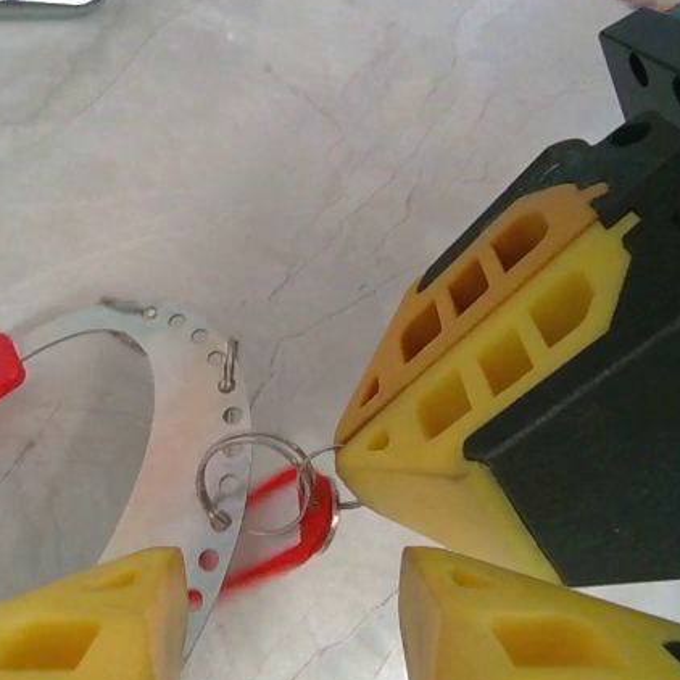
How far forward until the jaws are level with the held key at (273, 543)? 63 mm
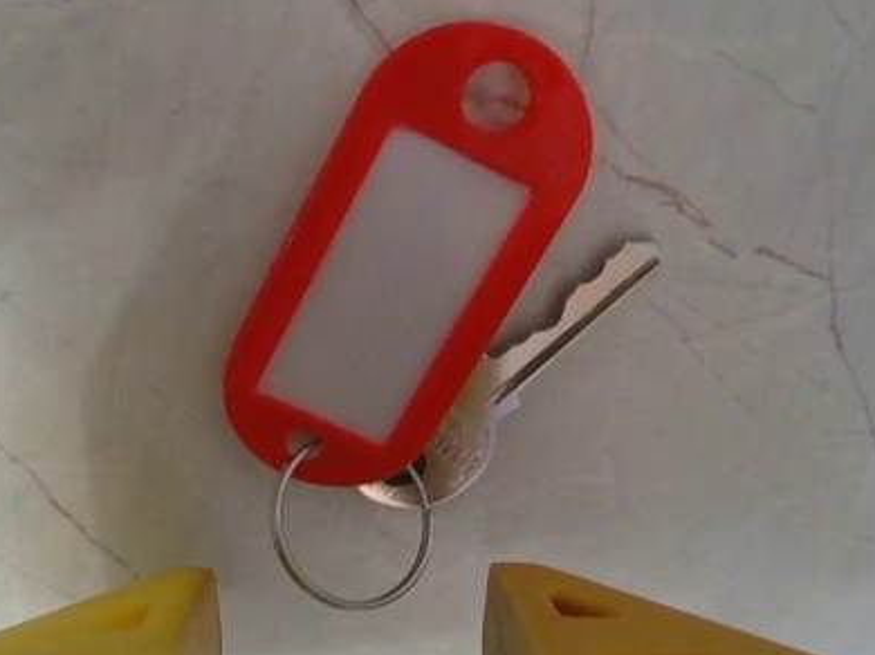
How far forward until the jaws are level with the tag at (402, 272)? 11 mm
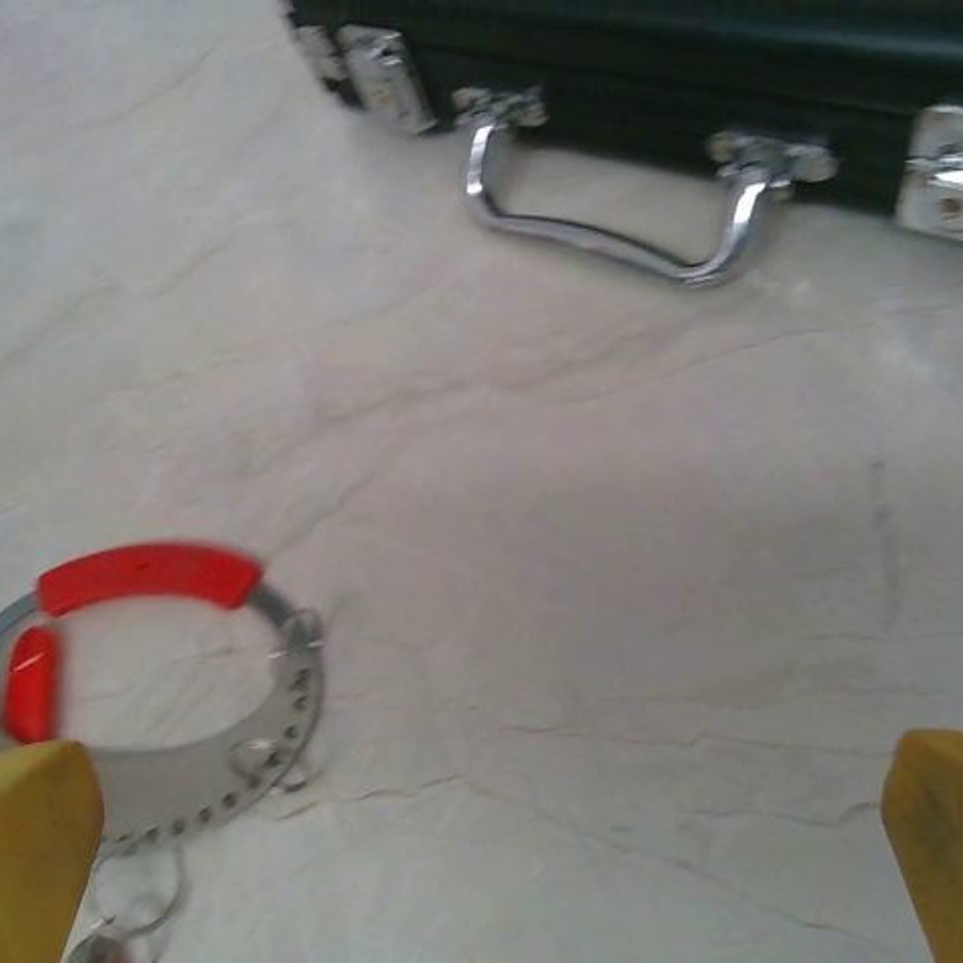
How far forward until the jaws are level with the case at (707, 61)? 173 mm
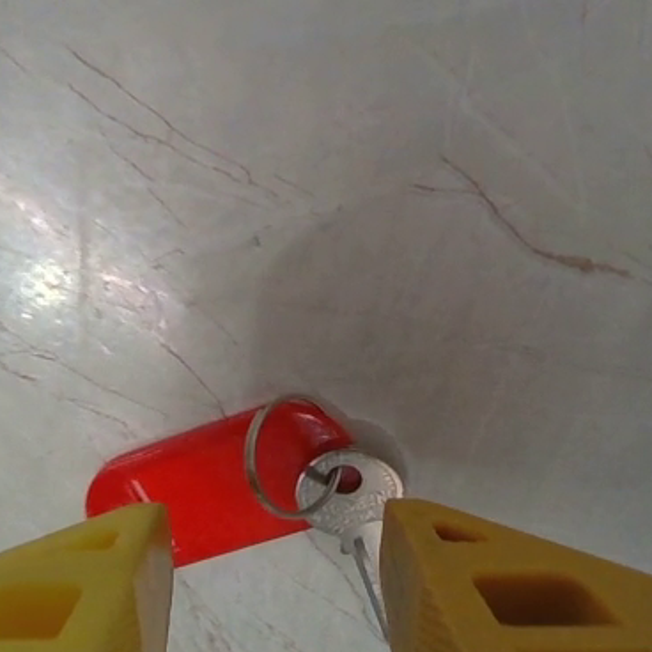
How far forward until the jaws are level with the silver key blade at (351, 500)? 14 mm
